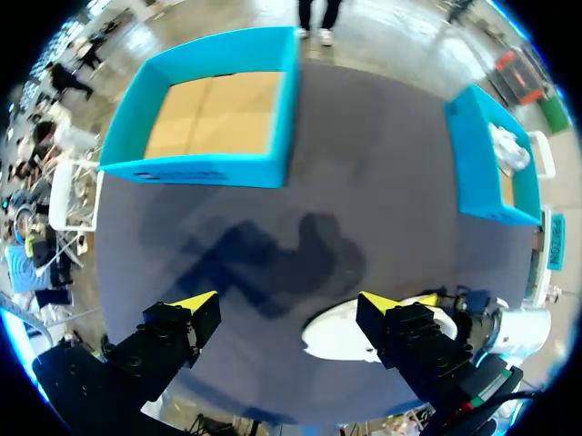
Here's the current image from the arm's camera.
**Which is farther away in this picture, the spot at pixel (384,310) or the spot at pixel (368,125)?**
the spot at pixel (368,125)

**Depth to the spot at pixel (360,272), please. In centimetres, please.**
33.0 cm

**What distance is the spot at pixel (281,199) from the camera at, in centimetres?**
34.3 cm

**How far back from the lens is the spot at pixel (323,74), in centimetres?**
34.7 cm

